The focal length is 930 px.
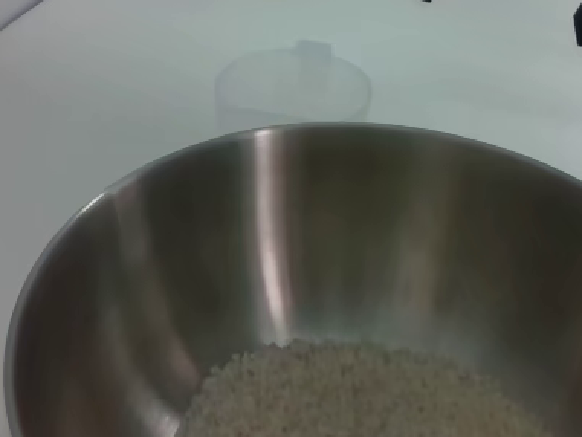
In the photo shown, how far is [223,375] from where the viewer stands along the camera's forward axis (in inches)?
14.81

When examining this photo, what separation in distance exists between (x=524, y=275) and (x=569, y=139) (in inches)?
7.26

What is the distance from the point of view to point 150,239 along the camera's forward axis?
1.155ft

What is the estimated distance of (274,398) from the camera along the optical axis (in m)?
0.372

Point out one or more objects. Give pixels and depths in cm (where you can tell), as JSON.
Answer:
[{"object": "clear grain cup", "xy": [294, 87]}, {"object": "bowl", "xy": [277, 223], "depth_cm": 38.6}]

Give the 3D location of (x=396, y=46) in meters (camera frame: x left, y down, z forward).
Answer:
(-0.069, -0.112, 0.606)

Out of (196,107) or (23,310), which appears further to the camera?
(196,107)

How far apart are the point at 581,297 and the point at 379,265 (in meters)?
0.082

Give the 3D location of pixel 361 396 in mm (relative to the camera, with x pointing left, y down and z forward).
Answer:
(-28, 71, 375)

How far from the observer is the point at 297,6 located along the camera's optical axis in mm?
648

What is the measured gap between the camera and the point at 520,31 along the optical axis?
62.6cm

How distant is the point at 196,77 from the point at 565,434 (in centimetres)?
31.7

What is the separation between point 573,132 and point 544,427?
8.79 inches

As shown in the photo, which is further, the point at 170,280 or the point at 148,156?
the point at 148,156

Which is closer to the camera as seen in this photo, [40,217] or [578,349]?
[578,349]

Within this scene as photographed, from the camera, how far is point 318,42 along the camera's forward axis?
0.609 meters

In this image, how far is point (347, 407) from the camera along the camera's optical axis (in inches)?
14.62

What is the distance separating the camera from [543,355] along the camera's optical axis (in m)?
0.364
